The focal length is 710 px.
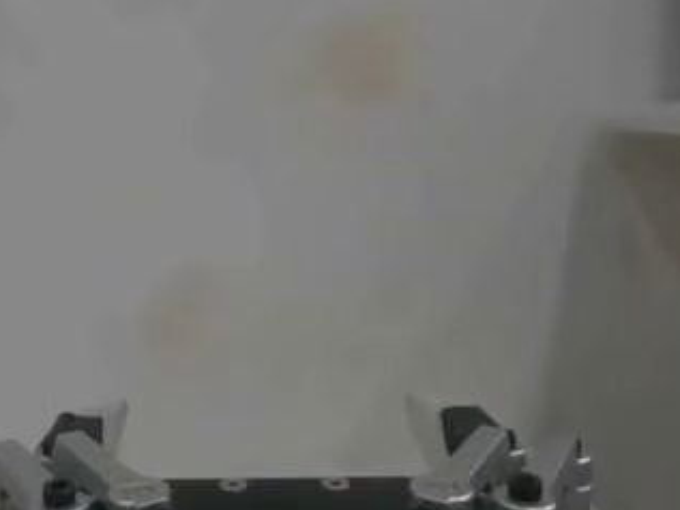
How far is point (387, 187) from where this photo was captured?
0.550m

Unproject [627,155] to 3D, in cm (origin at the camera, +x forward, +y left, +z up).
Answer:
(59.2, -22.1, 7.8)

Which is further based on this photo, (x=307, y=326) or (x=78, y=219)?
(x=307, y=326)

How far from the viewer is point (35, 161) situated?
482 millimetres

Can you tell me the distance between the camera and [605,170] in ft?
1.936

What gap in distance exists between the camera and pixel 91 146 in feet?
1.606

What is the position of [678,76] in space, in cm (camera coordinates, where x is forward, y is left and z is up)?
(58.7, -25.7, 13.8)

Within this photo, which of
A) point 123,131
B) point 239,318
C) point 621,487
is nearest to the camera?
point 123,131

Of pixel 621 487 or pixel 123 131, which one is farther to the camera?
pixel 621 487

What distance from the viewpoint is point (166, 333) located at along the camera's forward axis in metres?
0.532

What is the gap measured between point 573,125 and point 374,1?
0.603ft

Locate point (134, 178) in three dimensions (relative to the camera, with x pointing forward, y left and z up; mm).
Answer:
(502, 150, 55)

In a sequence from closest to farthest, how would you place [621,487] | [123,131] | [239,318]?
[123,131] < [239,318] < [621,487]

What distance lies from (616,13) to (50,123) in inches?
16.82

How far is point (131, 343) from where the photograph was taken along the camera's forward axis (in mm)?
528

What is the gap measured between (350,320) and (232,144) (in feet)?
0.543

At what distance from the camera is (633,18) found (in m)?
0.568

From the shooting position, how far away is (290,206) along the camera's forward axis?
0.535 m

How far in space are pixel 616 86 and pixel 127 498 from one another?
1.748 feet

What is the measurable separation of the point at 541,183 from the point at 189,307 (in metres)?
0.289

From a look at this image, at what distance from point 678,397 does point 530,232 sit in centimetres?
20.6

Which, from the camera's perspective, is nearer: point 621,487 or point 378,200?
point 378,200

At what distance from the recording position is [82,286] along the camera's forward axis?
50.9 centimetres
